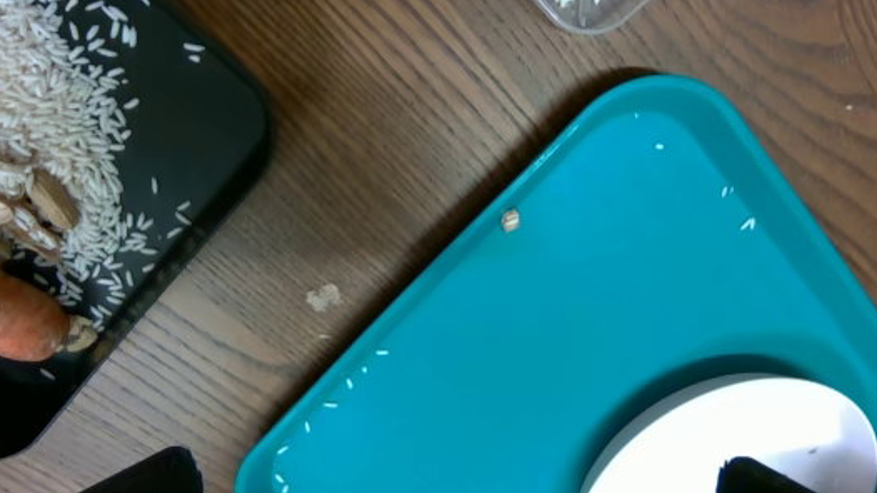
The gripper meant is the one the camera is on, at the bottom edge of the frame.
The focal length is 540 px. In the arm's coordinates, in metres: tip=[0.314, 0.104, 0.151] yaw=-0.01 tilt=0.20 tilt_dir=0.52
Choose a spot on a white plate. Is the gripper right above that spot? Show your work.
White plate: pixel (771, 418)
Going straight down, the gripper lands at: (398, 238)
Error right in the picture: about 0.209 m
Error up in the picture: about -0.113 m
Picture right, in the arm's axes = (cos(yaw), sin(yaw)) = (cos(-0.01), sin(-0.01)) = (1.000, -0.010)
Picture up, in the arm's axes = (-sin(yaw), cos(yaw)) = (0.010, 1.000)
Move = error right * picture right + error up * picture up = 0.209 * (1.000, -0.010) + (-0.113) * (0.010, 1.000) = (0.208, -0.115) m
Target = tip + move = (0.314, 0.104) + (0.208, -0.115) = (0.522, -0.011) m
Length of the move = sqrt(0.208^2 + (-0.115)^2) = 0.238 m
Lined up (within 0.02 m)? 0.238 >= 0.02, so no
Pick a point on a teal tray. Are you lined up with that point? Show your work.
Teal tray: pixel (667, 282)
Going straight down, the gripper lands at: (398, 238)
Error right in the picture: about 0.132 m
Error up in the picture: about -0.026 m
Picture right, in the arm's axes = (cos(yaw), sin(yaw)) = (cos(-0.01), sin(-0.01)) = (1.000, -0.010)
Picture up, in the arm's axes = (-sin(yaw), cos(yaw)) = (0.010, 1.000)
Move = error right * picture right + error up * picture up = 0.132 * (1.000, -0.010) + (-0.026) * (0.010, 1.000) = (0.132, -0.027) m
Target = tip + move = (0.314, 0.104) + (0.132, -0.027) = (0.446, 0.077) m
Length of the move = sqrt(0.132^2 + (-0.027)^2) = 0.135 m
Lined up (within 0.02 m)? 0.135 >= 0.02, so no
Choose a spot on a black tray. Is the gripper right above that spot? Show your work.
Black tray: pixel (197, 145)
Going straight down, the gripper lands at: (398, 238)
Error right in the picture: about -0.077 m
Error up in the picture: about 0.041 m
Picture right, in the arm's axes = (cos(yaw), sin(yaw)) = (cos(-0.01), sin(-0.01)) = (1.000, -0.010)
Picture up, in the arm's axes = (-sin(yaw), cos(yaw)) = (0.010, 1.000)
Move = error right * picture right + error up * picture up = -0.077 * (1.000, -0.010) + 0.041 * (0.010, 1.000) = (-0.077, 0.042) m
Target = tip + move = (0.314, 0.104) + (-0.077, 0.042) = (0.237, 0.146) m
Length of the move = sqrt((-0.077)^2 + 0.042^2) = 0.088 m
Lined up (within 0.02 m)? 0.088 >= 0.02, so no
